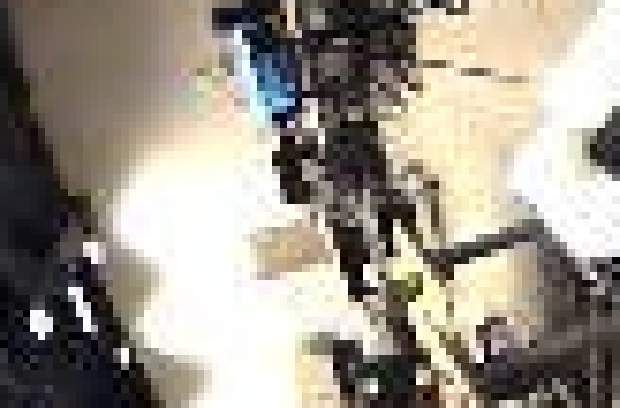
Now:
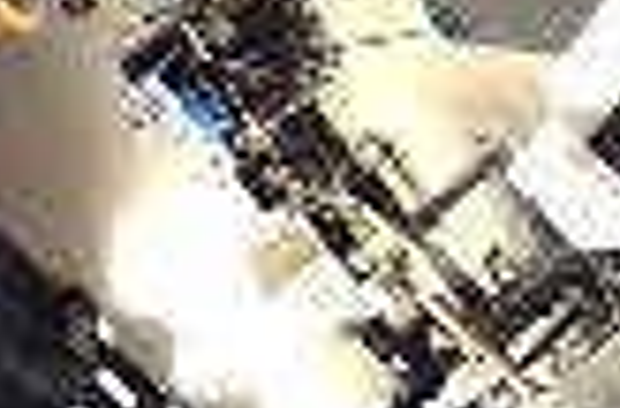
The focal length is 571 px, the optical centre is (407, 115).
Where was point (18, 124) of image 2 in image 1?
[96, 29]
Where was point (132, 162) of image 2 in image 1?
[182, 108]
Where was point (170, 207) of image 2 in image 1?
[199, 164]
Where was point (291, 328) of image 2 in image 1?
[267, 319]
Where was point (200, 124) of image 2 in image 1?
[263, 95]
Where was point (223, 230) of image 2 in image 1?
[240, 204]
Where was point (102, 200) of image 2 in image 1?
[139, 133]
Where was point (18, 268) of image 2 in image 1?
[40, 159]
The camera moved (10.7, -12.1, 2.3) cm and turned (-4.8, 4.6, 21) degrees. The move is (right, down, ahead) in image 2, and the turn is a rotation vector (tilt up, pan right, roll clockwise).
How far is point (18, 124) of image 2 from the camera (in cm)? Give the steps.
In image 1: (96, 29)
Lens distortion: too large to triangulate
Depth by eye ≈ 491.1 cm
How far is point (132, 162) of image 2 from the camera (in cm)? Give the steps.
In image 1: (182, 108)
Lens distortion: too large to triangulate
Depth by eye ≈ 537.9 cm
